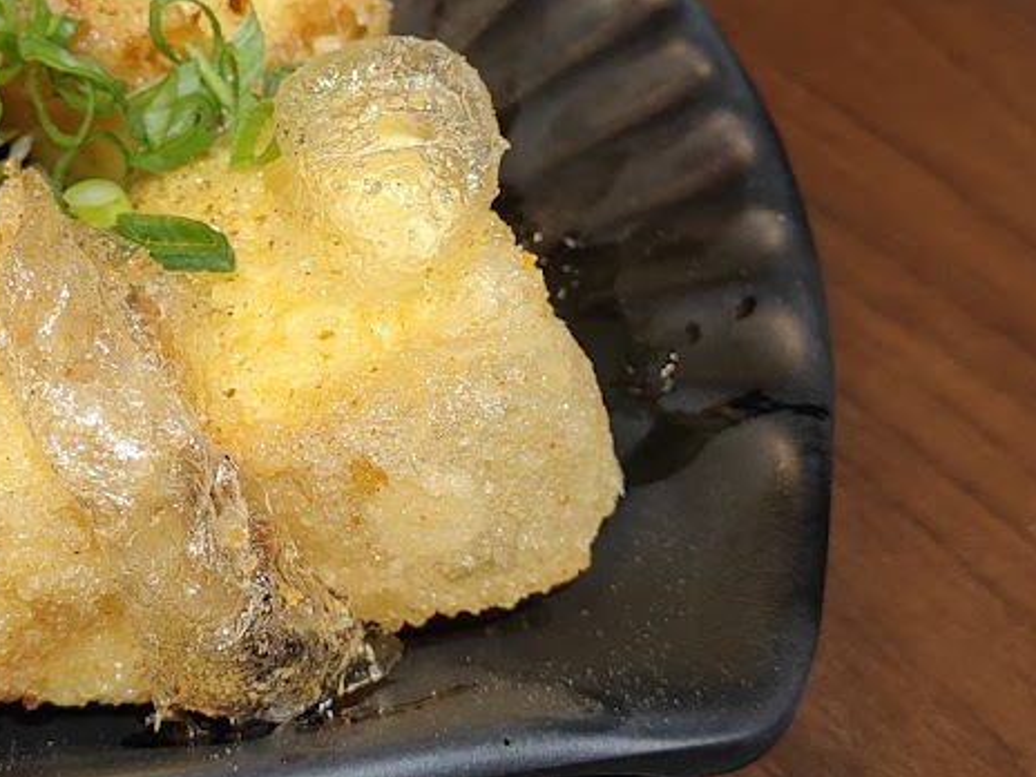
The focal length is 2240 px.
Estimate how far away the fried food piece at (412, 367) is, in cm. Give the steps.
Endpoints: (301, 65), (508, 608)
True span ≈ 6.5 cm
Span in the image = √((508 - 301)² + (608 - 65)²) = 581 px
Depth = focal length × true span / span in the image = 2240 × 6.5 / 581 = 25.1 cm
